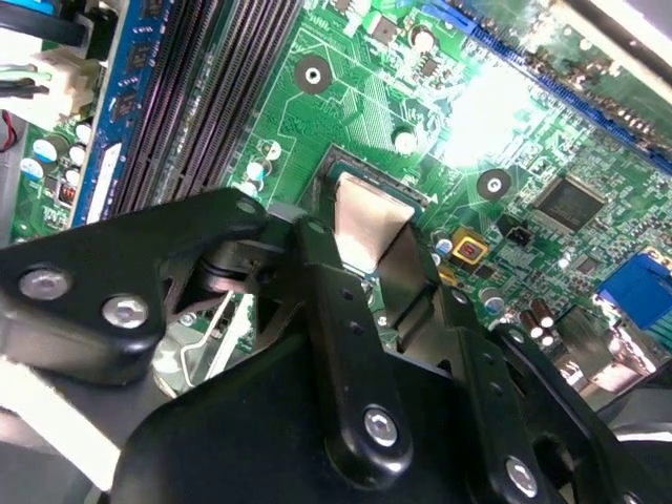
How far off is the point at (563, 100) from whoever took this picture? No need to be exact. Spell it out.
thirteen centimetres

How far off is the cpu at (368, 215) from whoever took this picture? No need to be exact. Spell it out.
fifteen centimetres

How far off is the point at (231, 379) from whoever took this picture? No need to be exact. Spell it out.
seven centimetres

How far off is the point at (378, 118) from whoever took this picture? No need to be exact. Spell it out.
fourteen centimetres

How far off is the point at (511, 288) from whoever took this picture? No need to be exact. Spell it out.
eighteen centimetres

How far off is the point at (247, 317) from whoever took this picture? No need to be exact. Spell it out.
seventeen centimetres

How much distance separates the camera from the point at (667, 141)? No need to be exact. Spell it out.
ten centimetres

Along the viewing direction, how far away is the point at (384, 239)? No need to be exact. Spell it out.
fifteen centimetres

